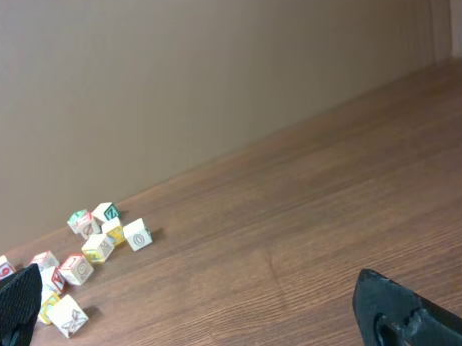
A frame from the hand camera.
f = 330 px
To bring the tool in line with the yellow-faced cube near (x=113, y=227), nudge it left.
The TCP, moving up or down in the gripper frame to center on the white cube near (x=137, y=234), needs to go 21.0 centimetres down.
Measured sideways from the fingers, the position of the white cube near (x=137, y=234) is 8.8 centimetres to the left.
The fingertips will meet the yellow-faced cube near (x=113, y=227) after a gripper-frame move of 13.2 centimetres to the left, 22.1 centimetres down and 33.9 centimetres forward.
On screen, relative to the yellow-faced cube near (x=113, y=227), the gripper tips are lower.
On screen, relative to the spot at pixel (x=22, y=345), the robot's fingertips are higher.
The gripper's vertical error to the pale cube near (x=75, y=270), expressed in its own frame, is 24.6 centimetres down.
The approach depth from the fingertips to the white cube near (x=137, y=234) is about 30.7 centimetres.
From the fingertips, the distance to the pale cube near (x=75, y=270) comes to 40.5 centimetres.
